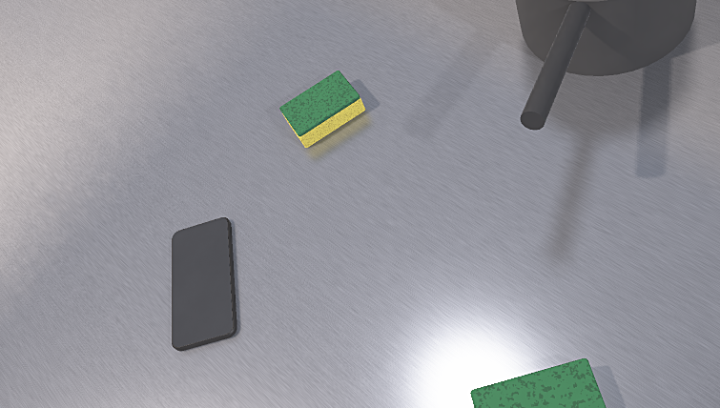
Question: Please give distance of the phone near (202,285) from pixel (650,46).
A) 326 millimeters
B) 545 millimeters
Answer: B

Question: How far back from the lens is pixel (650,46)?
A) 1349 millimeters
B) 783 millimeters
C) 455 millimeters
Answer: B

Question: Let me know the depth of the sponge near (322,109).
A) 1814 millimeters
B) 1260 millimeters
C) 875 millimeters
D) 2613 millimeters
Answer: C

Question: distance from camera to the phone near (202,285)?
A) 817 millimeters
B) 546 millimeters
C) 1222 millimeters
D) 1829 millimeters
Answer: A

Question: Please tell me the depth of pixel (427,283) as seen from the camera.
A) 1556 millimeters
B) 172 millimeters
C) 747 millimeters
D) 359 millimeters
Answer: C

